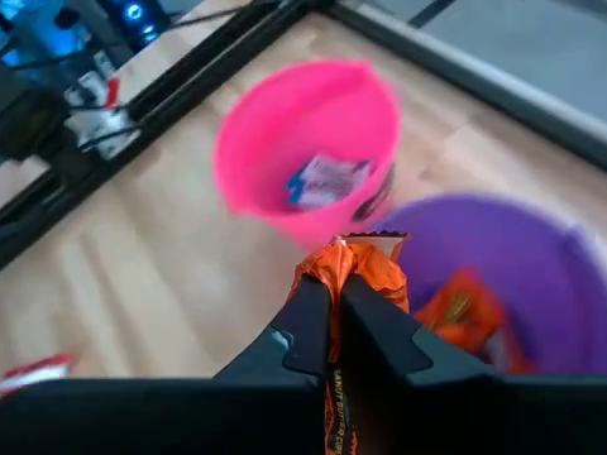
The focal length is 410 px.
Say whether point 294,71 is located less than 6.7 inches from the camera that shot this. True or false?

False

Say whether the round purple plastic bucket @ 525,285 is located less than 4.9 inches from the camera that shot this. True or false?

False

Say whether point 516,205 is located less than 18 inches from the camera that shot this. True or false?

True

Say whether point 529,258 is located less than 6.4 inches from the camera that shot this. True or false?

False

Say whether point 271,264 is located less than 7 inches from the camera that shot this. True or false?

False

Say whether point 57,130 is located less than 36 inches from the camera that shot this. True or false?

True

